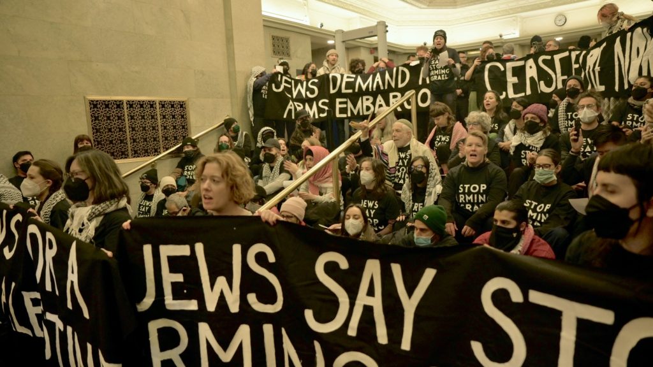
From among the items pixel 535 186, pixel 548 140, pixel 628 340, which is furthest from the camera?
pixel 548 140

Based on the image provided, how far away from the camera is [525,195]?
4191 mm

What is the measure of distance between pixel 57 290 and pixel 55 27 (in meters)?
5.94

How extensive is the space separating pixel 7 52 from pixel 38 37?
51 centimetres

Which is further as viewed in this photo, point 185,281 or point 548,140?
point 548,140

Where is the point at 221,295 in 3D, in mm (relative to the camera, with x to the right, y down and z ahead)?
(-575, 617, 2535)

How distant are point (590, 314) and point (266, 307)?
1.49m

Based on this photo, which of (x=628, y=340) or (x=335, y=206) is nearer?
(x=628, y=340)

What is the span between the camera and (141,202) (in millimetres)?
6258

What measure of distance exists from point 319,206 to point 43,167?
2850 mm

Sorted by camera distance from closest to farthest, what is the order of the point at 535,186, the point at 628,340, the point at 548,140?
the point at 628,340, the point at 535,186, the point at 548,140

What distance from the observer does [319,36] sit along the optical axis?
47.3 ft

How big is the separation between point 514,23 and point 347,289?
17526 mm

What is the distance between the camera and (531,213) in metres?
4.05

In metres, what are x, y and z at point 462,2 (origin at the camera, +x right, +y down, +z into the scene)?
(5.20, -6.94, 17.75)

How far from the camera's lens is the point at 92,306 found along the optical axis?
262cm

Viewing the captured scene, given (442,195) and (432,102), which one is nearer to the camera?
(442,195)

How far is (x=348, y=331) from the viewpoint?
220 centimetres

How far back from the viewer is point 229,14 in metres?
9.68

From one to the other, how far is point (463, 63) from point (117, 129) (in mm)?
6342

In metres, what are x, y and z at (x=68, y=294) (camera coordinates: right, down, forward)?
(-1.57, 0.68, 2.82)

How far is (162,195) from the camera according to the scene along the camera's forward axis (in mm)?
6176

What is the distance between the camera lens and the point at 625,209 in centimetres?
172
